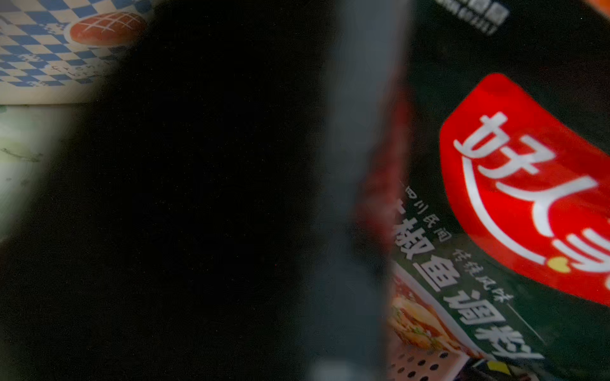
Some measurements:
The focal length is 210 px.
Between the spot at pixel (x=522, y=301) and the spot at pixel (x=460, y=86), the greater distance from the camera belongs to the spot at pixel (x=522, y=301).
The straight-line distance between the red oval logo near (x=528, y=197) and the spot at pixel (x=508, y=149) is 2.0 cm.
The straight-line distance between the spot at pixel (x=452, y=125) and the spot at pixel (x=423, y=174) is 2.8 cm.
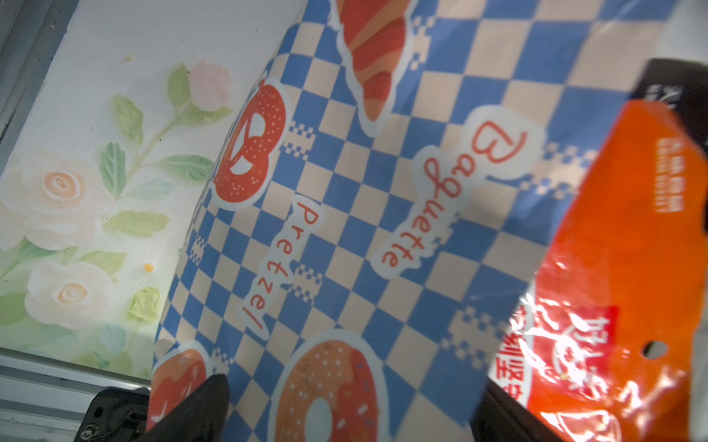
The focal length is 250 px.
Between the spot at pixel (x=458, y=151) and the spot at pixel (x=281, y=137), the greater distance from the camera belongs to the spot at pixel (x=281, y=137).
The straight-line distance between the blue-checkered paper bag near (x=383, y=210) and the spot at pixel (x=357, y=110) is 3.4 cm.
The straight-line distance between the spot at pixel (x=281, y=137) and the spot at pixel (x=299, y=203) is 2.7 cm.
